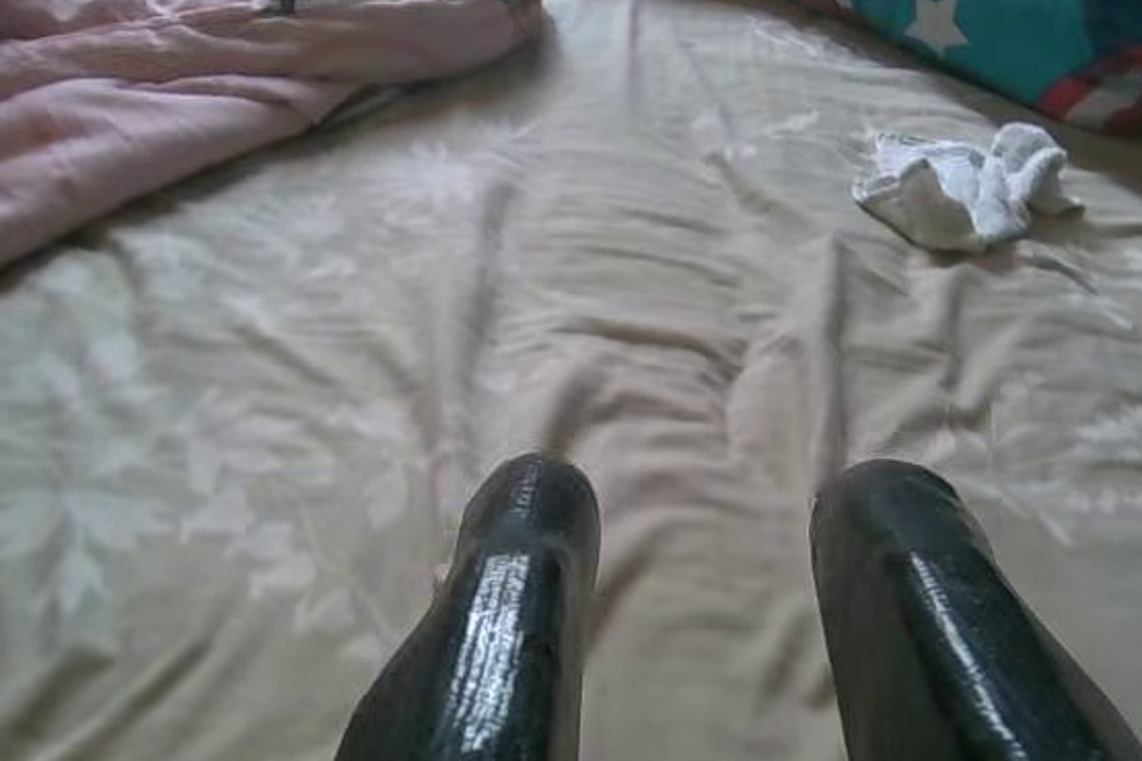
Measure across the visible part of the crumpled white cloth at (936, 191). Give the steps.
Real size ~ 16.1 cm
Edges: (852, 198), (1060, 182)
Size in pixels = sqrt((1060 - 852)**2 + (198 - 182)**2) = 209 px
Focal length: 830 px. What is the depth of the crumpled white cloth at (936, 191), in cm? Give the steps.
Depth = focal length * real size / size in pixels = 830 * 16.1 / 209 = 63.9 cm
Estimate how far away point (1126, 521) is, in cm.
40.7
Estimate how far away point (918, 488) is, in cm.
8.8
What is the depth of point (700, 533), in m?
0.37
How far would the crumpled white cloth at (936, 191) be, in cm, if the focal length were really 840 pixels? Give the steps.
Depth = focal length * real size / size in pixels = 840 * 16.1 / 209 = 64.7 cm
